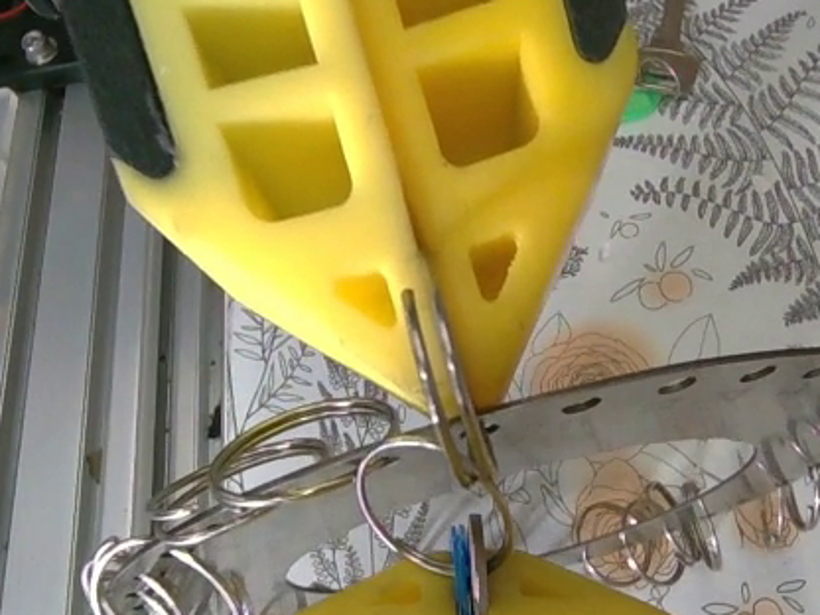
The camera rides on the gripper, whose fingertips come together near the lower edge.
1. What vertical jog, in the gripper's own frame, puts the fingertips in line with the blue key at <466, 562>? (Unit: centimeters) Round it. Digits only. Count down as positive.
-1
